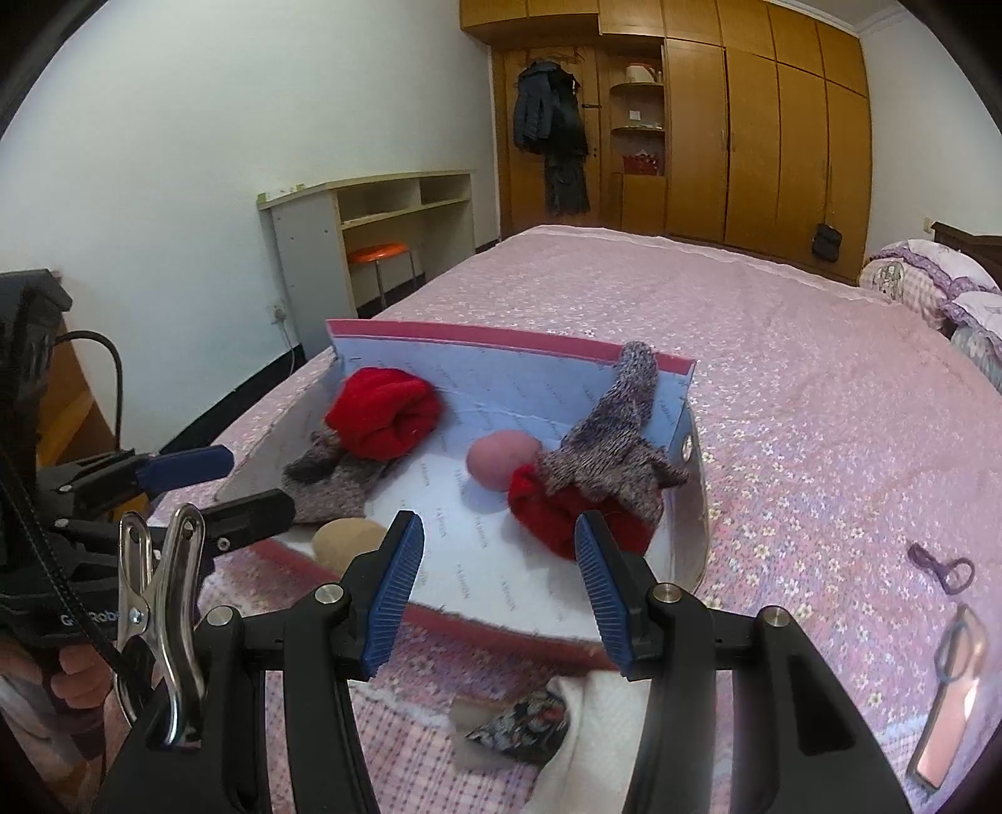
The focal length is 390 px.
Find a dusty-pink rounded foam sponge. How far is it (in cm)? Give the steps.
Pixel: (499, 453)
Edges: (477, 481), (522, 432)
Span in pixels = sqrt((522 - 477)**2 + (481 - 432)**2) = 67 px
True span ~ 4.1 cm
Depth = focal length * true span / span in pixels = 390 * 4.1 / 67 = 23.9 cm
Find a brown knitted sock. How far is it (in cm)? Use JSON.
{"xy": [603, 456], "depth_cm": 18.6}
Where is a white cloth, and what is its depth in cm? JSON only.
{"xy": [603, 722], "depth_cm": 11.7}
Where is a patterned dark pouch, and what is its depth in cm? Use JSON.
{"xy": [530, 730], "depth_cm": 11.7}
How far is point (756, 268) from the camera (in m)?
0.863
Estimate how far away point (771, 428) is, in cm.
29.1
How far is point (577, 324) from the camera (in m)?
0.487
